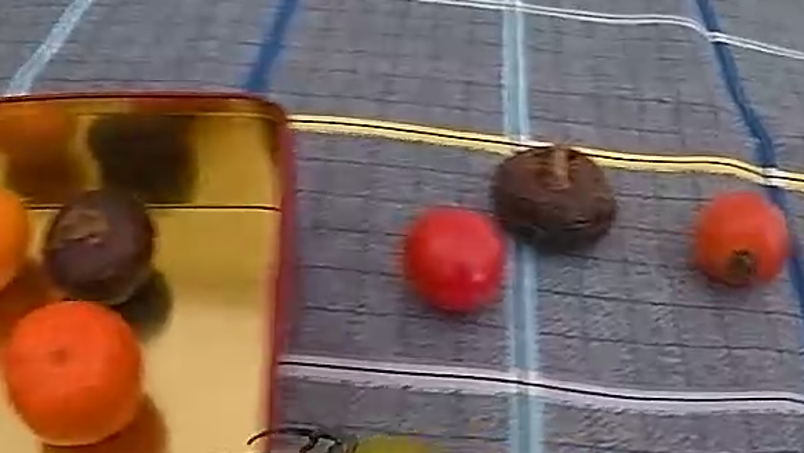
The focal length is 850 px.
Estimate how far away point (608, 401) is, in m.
0.241
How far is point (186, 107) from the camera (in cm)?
25.2
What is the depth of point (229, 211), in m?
0.286
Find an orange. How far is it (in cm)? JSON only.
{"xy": [69, 361], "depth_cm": 20.9}
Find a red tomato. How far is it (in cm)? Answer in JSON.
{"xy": [451, 249], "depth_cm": 24.5}
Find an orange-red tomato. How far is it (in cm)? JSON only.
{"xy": [744, 242], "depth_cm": 25.3}
